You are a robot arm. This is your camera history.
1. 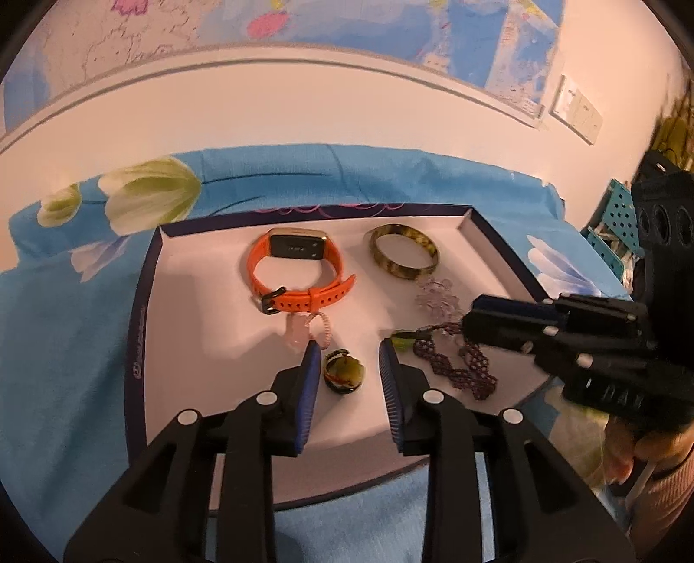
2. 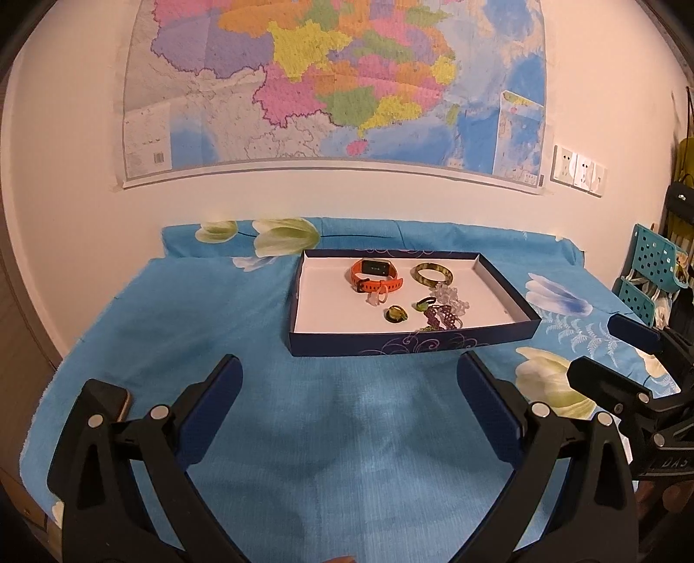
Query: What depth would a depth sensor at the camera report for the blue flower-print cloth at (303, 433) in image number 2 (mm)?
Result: 183
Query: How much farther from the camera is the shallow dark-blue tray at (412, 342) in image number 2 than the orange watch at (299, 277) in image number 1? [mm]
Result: 67
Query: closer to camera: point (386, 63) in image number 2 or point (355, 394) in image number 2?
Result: point (355, 394) in image number 2
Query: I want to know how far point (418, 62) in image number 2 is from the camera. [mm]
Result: 339
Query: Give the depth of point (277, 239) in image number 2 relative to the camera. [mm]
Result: 471
